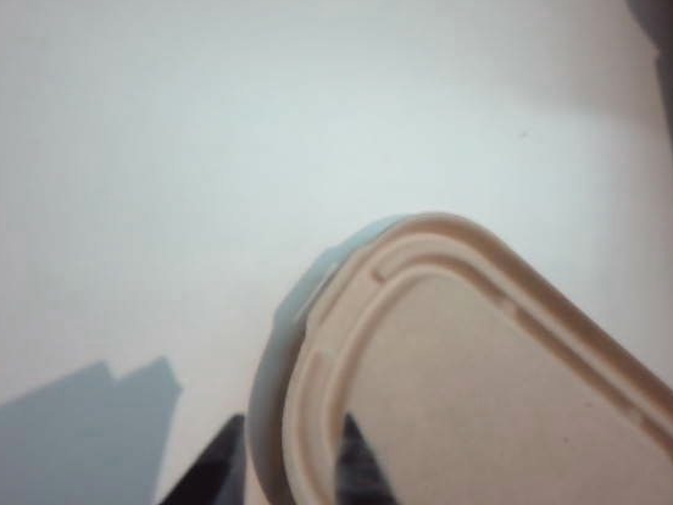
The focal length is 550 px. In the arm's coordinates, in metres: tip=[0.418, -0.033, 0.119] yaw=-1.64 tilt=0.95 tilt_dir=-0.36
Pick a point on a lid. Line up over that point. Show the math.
Lid: pixel (488, 395)
Going straight down, the gripper lands at: (210, 435)
Error right in the image ≈ 0.097 m
Error up in the image ≈ 0.016 m
Image right, in the arm's axes = (cos(yaw), sin(yaw)) = (cos(-1.64), sin(-1.64)) = (-0.069, -0.998)
Image up, in the arm's axes = (-sin(yaw), cos(yaw)) = (0.998, -0.069)
Move = error right × image right + error up × image up = 0.097 × (-0.069, -0.998) + 0.016 × (0.998, -0.069) = (0.009, -0.098) m
Target = tip + move = (0.418, -0.033) + (0.009, -0.098) = (0.427, -0.131) m
Length of the move = √(0.009² + (-0.098)²) = 0.098 m
Already lined up (within 0.02 m)? 0.098 ≥ 0.02, so no
